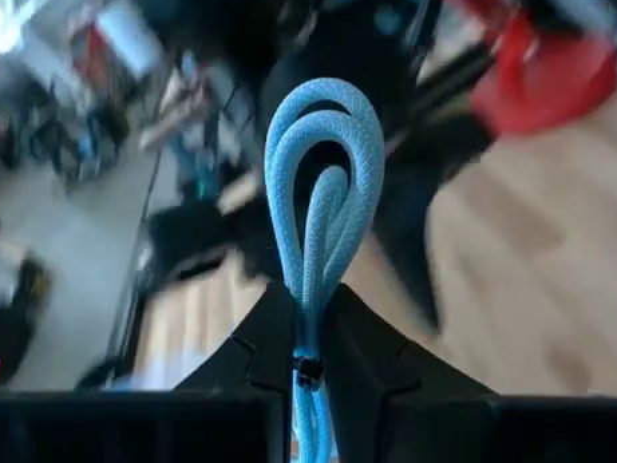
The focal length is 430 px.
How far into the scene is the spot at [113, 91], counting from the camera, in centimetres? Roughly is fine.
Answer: 457 centimetres
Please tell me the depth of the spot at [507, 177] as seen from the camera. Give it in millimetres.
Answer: 476 millimetres
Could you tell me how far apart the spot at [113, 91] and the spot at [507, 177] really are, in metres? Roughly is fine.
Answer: 4.94 metres
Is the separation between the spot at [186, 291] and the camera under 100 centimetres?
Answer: yep
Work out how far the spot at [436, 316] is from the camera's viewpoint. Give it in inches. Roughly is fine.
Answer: 8 inches
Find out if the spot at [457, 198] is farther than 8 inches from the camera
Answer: yep
